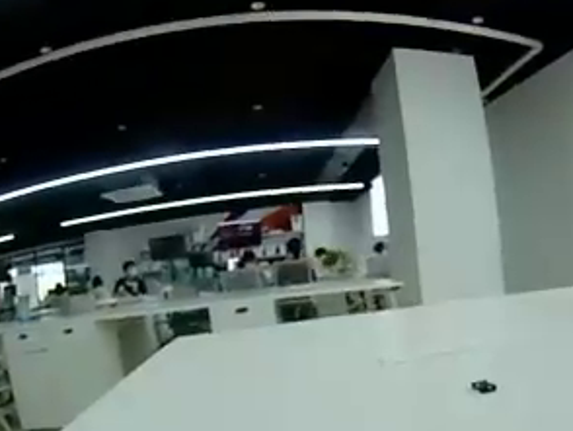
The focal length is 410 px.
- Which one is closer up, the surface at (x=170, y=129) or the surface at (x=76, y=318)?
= surface at (x=76, y=318)
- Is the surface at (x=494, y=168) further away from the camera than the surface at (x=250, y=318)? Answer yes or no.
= yes
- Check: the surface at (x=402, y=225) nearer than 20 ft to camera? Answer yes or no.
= yes
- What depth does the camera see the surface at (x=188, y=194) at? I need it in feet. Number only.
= 17
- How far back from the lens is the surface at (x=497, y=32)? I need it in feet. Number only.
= 9
